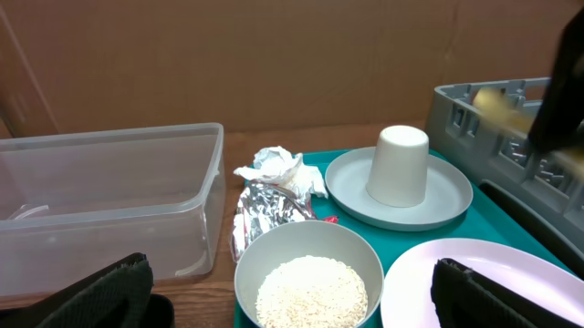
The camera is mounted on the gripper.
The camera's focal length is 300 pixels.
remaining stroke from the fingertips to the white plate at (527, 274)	129 mm
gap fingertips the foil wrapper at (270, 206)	231 mm
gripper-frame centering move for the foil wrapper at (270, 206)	25 mm left; 111 mm down
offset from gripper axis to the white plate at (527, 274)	218 mm right; 139 mm down
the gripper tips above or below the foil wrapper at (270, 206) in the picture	below
